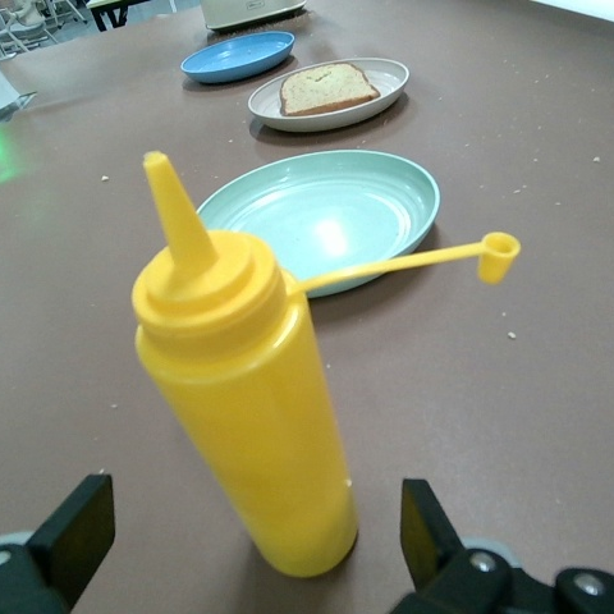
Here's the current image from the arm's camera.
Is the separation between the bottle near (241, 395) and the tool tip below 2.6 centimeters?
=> no
